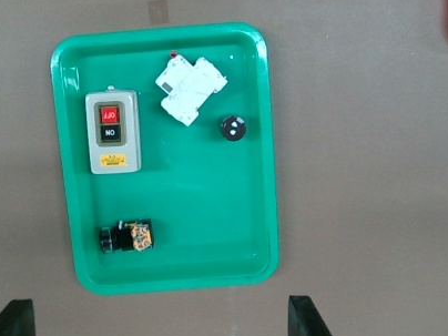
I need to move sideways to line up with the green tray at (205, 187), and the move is 29 millimeters to the right.
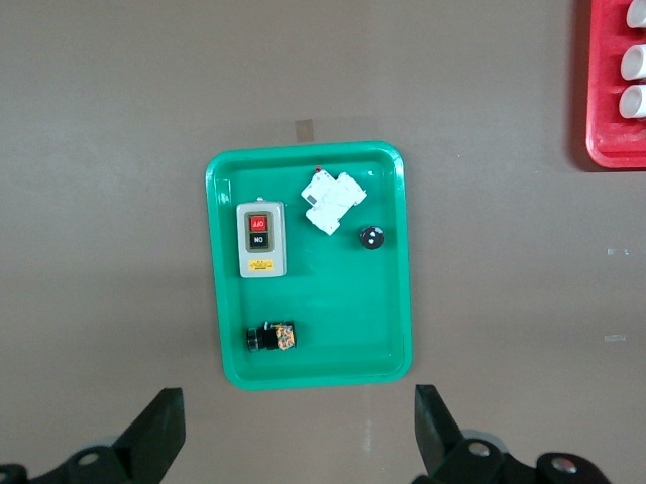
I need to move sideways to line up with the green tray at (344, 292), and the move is 36 millimeters to the right.
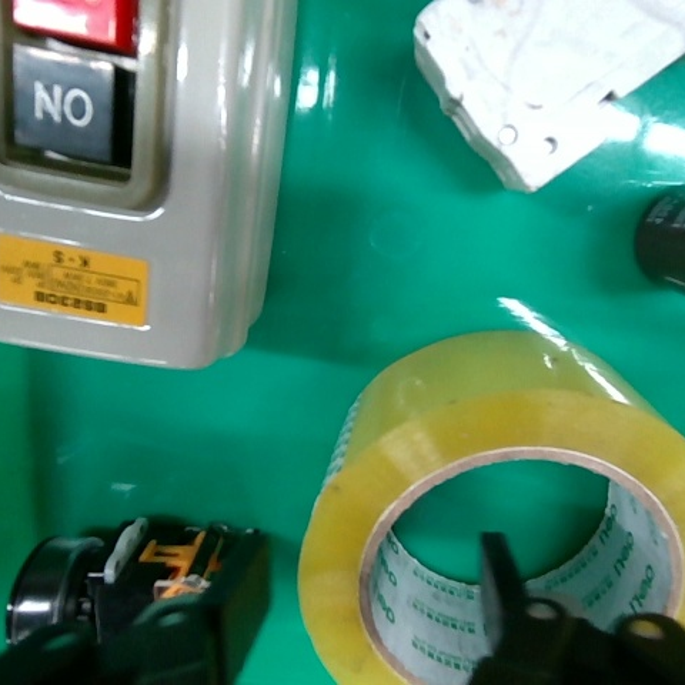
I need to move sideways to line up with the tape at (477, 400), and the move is 25 millimeters to the right.
